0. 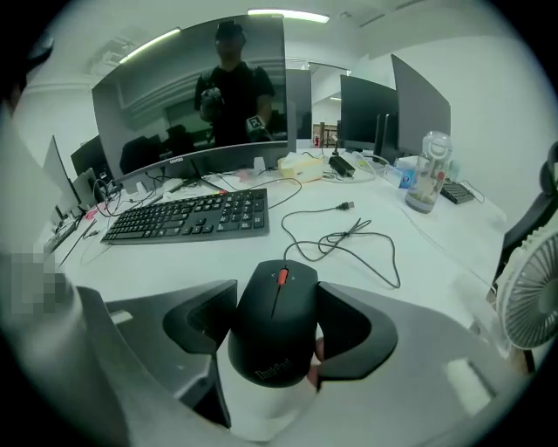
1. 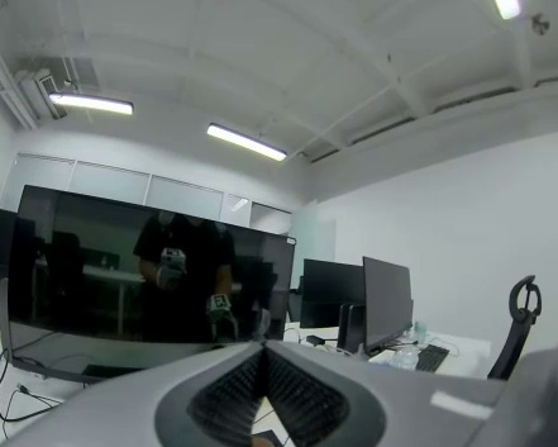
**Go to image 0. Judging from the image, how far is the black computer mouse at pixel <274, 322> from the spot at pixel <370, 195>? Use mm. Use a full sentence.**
distance from the black computer mouse at pixel <274, 322> to the spot at pixel <370, 195> is roughly 335 mm

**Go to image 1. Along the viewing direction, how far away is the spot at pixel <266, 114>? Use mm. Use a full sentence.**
The spot at pixel <266, 114> has a depth from the camera of 2992 mm.

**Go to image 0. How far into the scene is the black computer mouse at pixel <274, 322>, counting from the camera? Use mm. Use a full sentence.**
The z-distance from the camera to the black computer mouse at pixel <274, 322> is 75 mm.

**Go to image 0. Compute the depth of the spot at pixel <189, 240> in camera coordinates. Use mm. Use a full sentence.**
The distance between the camera and the spot at pixel <189, 240> comes out to 183 mm.

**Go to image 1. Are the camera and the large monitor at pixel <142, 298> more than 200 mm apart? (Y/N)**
Y

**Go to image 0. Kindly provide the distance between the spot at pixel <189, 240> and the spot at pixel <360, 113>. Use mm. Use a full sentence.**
The direct distance between the spot at pixel <189, 240> and the spot at pixel <360, 113> works out to 907 mm.

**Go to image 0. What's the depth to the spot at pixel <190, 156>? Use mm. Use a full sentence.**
The z-distance from the camera to the spot at pixel <190, 156> is 286 mm.

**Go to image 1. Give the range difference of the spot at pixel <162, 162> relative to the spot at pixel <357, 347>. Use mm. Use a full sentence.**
The range offset of the spot at pixel <162, 162> beyond the spot at pixel <357, 347> is 1798 mm.

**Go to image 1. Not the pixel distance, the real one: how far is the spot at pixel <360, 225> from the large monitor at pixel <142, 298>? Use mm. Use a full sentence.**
The large monitor at pixel <142, 298> lies at a distance from the spot at pixel <360, 225> of about 2954 mm.

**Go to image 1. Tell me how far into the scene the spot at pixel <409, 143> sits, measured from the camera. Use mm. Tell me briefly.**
The depth of the spot at pixel <409, 143> is 2485 mm.

